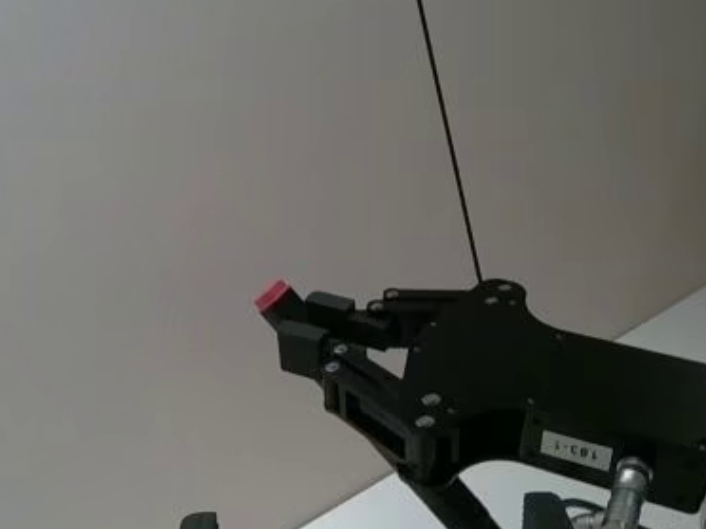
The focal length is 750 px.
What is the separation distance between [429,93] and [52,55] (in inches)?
10.31

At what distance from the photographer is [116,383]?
1.529 feet

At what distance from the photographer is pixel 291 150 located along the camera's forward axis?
0.504 meters

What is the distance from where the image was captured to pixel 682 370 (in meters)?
0.230

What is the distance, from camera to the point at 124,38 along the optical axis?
0.438 meters

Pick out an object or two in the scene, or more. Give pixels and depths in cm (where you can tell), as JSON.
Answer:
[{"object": "thin black cable", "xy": [431, 54]}, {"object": "pen", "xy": [462, 516], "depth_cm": 26.5}]

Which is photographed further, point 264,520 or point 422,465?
point 264,520

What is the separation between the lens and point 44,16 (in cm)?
41.4

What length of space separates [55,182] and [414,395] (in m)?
0.292

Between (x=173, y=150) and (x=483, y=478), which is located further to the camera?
(x=483, y=478)

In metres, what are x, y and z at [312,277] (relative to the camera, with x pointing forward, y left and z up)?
(0.527, 0.029, -0.009)

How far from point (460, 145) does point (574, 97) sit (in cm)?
11.9

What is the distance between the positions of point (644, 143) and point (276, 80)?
35.6cm

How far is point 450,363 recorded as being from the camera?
0.237 m

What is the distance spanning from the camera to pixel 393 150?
0.545 meters

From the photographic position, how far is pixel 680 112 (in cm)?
68.3

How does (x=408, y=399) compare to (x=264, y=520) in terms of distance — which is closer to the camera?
(x=408, y=399)

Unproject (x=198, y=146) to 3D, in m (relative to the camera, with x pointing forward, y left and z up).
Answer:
(0.471, 0.097, 0.074)
